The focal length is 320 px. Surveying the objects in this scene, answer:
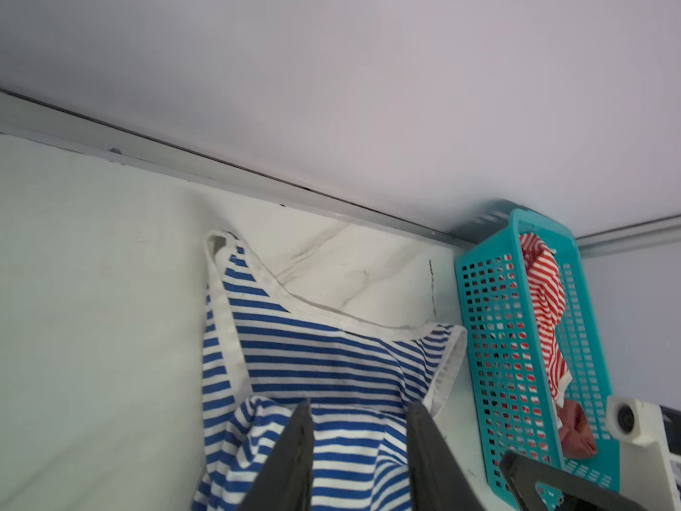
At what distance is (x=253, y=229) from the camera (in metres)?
0.268

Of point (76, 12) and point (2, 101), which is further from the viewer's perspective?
point (2, 101)

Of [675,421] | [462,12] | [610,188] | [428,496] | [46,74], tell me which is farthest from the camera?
[610,188]

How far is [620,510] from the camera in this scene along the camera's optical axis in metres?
0.216

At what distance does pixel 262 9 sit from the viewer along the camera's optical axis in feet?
0.462

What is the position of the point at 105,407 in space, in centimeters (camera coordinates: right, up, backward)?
(-12.9, -7.8, -19.2)

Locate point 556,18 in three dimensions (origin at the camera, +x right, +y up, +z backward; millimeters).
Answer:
(106, 109, -143)

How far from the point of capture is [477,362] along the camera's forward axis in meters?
0.401

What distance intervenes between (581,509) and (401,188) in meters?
0.280

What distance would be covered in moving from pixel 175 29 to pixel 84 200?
0.378 feet

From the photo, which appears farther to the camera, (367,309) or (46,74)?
(367,309)

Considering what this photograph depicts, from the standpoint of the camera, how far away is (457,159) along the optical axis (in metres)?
0.264

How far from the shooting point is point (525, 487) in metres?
0.236

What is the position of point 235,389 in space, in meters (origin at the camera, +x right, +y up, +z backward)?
(-0.071, -0.085, -0.230)

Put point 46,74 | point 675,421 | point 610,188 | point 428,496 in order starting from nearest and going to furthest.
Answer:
point 428,496
point 46,74
point 675,421
point 610,188

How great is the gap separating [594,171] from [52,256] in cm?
43.0

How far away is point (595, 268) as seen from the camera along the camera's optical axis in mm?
552

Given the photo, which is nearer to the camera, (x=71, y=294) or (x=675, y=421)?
(x=71, y=294)

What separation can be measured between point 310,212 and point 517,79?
19.6cm

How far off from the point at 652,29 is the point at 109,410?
349 millimetres

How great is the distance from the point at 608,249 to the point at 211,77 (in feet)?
2.168

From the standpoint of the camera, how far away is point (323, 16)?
0.471 ft

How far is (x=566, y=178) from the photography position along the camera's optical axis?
0.997ft
